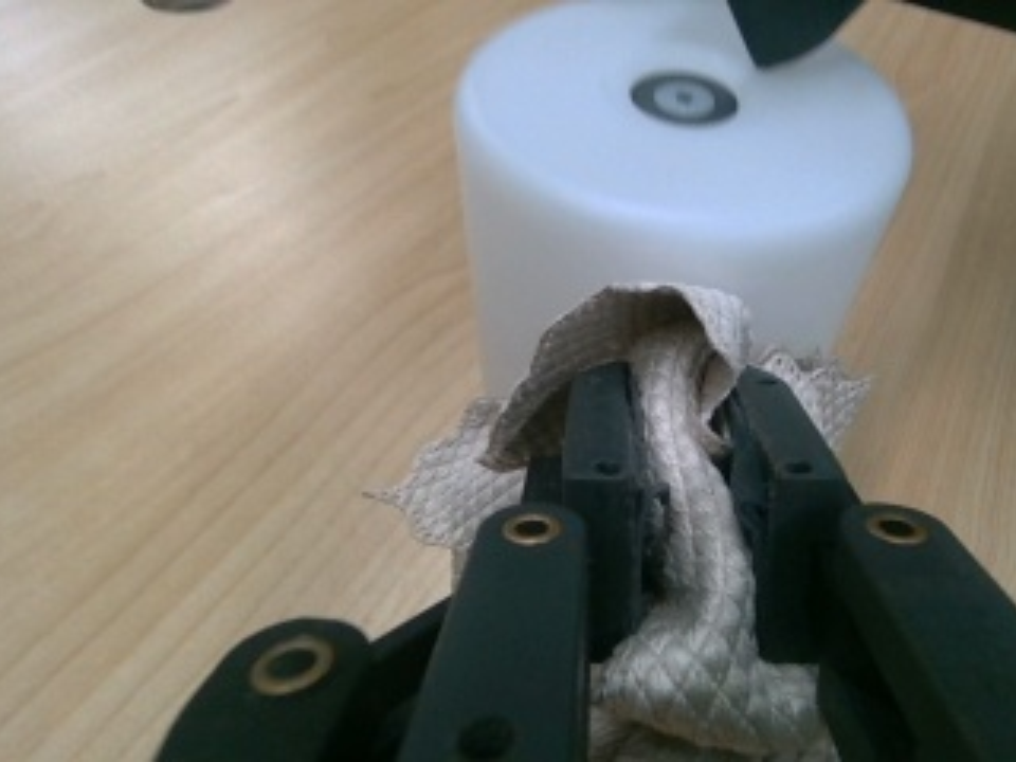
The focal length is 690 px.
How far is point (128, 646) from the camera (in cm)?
17.2
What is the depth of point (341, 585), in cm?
18.6
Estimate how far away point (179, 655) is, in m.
0.17
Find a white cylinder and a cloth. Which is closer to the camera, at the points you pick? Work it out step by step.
White cylinder: at (665, 166), depth ≈ 11.1 cm
Cloth: at (693, 703), depth ≈ 7.3 cm
Comparison: 7.3 < 11.1
Answer: cloth
